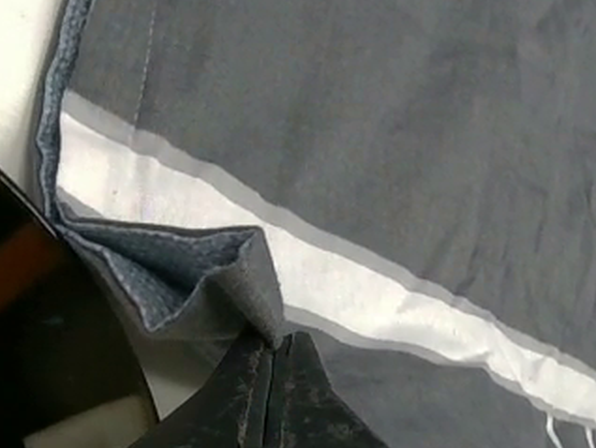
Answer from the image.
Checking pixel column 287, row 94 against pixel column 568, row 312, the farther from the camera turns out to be pixel column 568, row 312.
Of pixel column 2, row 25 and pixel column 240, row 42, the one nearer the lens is pixel column 2, row 25.
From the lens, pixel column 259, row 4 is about twenty-five centimetres away.
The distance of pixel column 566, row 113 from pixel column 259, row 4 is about twenty-four centimetres.
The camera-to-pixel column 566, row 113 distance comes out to forty-two centimetres.
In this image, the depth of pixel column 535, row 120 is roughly thirty-nine centimetres.
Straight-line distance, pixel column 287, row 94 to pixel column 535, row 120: nineteen centimetres.
